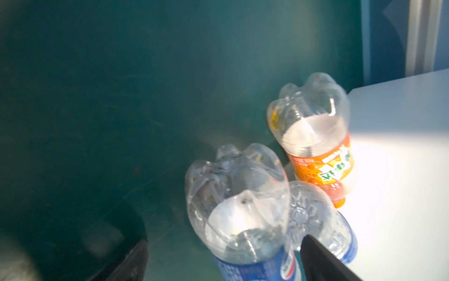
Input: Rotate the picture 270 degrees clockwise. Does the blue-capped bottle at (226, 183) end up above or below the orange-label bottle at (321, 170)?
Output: below
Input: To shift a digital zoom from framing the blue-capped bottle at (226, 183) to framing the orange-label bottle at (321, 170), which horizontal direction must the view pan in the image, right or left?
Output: right
